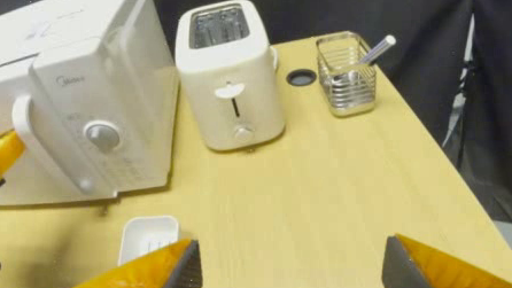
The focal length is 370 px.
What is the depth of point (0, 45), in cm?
40.2
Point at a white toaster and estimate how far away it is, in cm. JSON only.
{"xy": [224, 52], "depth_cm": 47.3}
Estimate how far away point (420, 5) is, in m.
0.864
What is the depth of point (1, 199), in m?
0.455
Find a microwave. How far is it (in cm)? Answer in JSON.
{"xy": [56, 72], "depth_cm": 34.3}
